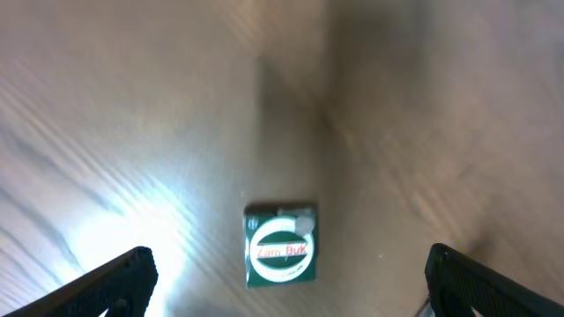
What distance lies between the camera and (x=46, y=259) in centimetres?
24.4

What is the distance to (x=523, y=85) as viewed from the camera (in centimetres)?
31.1

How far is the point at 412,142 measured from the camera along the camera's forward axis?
0.294 meters

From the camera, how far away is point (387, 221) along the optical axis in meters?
0.293

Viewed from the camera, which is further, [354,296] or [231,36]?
[354,296]

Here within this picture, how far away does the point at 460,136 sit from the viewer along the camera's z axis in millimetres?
302

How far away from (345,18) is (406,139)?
13.4 cm

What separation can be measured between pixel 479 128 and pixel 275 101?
223 mm

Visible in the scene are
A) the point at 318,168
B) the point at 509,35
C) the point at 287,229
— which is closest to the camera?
the point at 287,229

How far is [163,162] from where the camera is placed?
25.6cm

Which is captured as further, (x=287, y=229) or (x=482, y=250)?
(x=482, y=250)

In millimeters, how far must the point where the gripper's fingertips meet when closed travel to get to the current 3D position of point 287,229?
158

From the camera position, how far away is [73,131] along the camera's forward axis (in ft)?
0.796

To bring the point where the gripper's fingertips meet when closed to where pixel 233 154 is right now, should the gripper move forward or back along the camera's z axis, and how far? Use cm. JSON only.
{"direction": "forward", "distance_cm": 17.0}

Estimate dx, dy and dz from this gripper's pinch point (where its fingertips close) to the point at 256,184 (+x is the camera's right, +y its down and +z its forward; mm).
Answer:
(-26, -10, 175)

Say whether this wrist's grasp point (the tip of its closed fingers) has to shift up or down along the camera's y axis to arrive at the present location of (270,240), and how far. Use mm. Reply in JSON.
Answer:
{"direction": "down", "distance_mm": 37}

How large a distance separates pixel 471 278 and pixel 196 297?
253 millimetres

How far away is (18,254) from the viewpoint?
0.788 ft

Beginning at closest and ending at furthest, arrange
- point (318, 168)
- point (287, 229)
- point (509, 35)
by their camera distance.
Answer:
point (287, 229) < point (318, 168) < point (509, 35)

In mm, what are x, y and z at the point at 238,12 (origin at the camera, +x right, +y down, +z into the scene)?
(-42, -134, 260)

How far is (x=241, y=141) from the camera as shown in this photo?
26.6 cm

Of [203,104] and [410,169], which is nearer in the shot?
[203,104]

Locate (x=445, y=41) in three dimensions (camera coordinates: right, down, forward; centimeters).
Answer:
(16.7, -12.2, 29.4)

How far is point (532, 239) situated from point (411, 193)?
0.537 ft

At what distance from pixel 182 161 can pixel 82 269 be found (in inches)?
5.03

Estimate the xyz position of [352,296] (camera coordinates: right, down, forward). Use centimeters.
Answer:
(6.9, 14.0, 29.1)

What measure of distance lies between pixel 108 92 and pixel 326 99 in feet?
0.640
